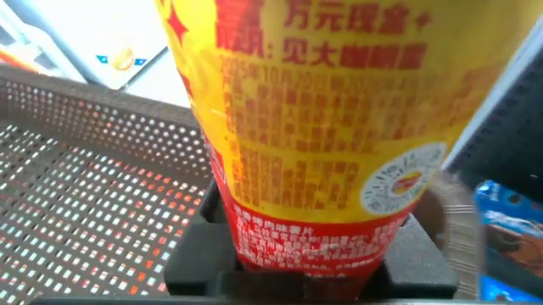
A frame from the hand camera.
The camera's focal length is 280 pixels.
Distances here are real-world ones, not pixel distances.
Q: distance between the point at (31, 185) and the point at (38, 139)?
0.065 m.
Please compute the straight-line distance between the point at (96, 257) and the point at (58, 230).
0.057 m.
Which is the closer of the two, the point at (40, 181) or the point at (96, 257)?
The point at (96, 257).
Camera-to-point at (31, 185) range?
0.310 m.
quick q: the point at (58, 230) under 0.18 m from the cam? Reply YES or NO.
NO.
